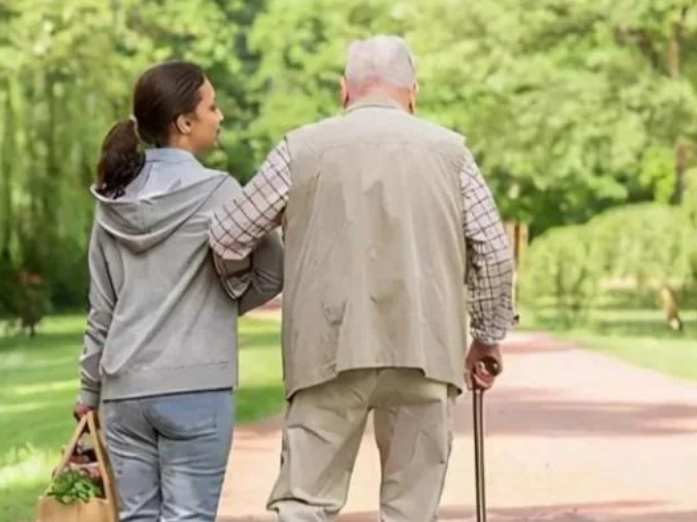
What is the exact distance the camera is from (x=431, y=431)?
7.00 m

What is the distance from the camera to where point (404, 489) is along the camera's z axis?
702 cm

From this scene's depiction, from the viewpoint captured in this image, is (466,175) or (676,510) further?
(676,510)

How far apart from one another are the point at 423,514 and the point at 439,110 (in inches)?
1484

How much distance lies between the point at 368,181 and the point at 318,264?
0.84ft

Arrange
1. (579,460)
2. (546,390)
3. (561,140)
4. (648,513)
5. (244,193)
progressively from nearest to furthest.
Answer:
1. (244,193)
2. (648,513)
3. (579,460)
4. (546,390)
5. (561,140)

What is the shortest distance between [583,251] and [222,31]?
20.4 feet

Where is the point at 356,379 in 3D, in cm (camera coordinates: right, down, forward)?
(2, 32, 691)

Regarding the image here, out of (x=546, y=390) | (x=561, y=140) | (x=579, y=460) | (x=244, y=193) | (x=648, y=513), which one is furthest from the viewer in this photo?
(x=561, y=140)

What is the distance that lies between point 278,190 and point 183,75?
46 cm

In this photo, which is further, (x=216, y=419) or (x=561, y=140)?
(x=561, y=140)

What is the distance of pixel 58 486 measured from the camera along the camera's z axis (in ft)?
23.5

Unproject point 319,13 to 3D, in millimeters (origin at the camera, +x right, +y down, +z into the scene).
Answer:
(-509, -4338, 45505)

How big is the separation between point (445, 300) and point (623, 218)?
30841 mm

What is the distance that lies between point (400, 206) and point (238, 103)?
38713mm

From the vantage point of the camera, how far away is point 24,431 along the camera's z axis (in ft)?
74.5

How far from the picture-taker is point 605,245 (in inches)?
1487

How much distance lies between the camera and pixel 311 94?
45948mm

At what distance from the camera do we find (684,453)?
17113 mm

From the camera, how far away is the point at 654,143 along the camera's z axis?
40347 millimetres

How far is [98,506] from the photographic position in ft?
23.5

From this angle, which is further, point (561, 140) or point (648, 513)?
point (561, 140)

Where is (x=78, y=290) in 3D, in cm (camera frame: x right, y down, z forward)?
(-433, 47, 4168)
